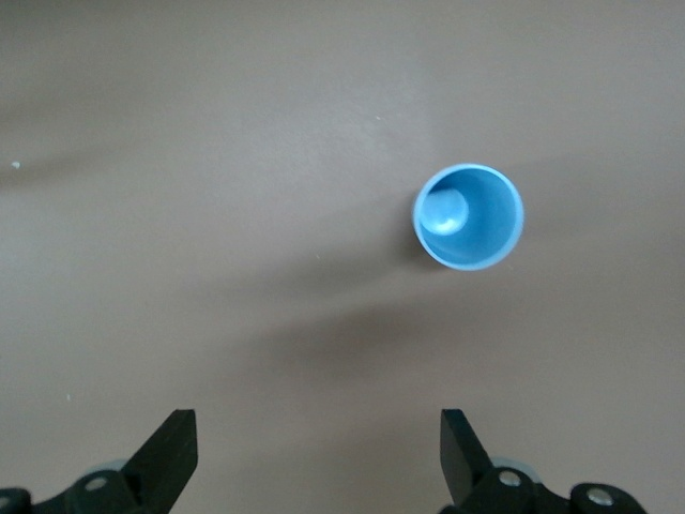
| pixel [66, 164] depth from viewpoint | 403 millimeters |
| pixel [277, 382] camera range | 438 millimeters |
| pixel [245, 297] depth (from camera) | 423 millimeters |
